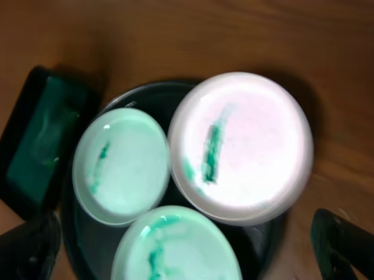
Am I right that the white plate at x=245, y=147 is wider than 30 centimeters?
Nope

